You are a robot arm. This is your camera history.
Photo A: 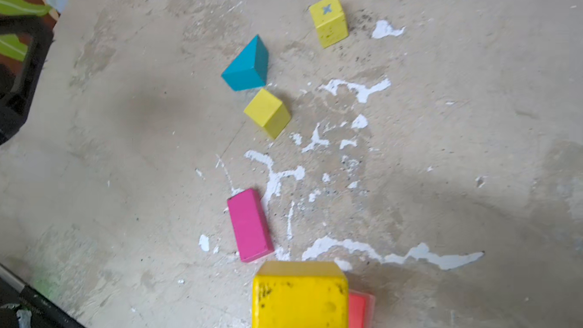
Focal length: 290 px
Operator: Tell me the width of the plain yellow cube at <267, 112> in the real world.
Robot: 4.1 centimetres
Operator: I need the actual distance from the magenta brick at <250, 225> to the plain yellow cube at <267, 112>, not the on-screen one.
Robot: 10.1 centimetres
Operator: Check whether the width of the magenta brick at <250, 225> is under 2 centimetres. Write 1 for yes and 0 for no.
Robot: 0
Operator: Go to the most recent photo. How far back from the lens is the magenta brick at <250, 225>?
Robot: 27.2 centimetres
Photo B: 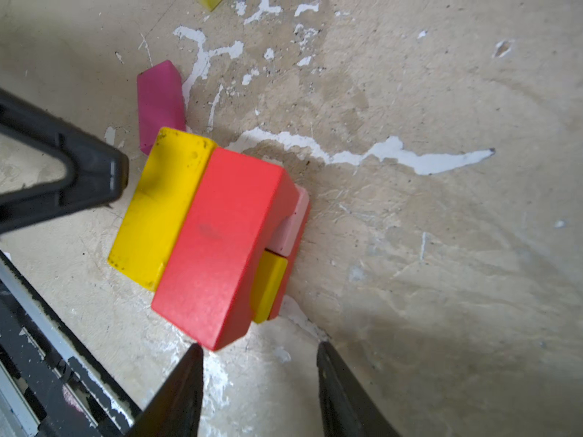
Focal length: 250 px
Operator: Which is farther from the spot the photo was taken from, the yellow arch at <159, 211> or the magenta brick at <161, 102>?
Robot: the magenta brick
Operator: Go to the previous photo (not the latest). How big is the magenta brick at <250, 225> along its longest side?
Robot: 6.2 centimetres
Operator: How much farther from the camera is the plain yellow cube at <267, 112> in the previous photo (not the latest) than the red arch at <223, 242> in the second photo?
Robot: 19.7 centimetres
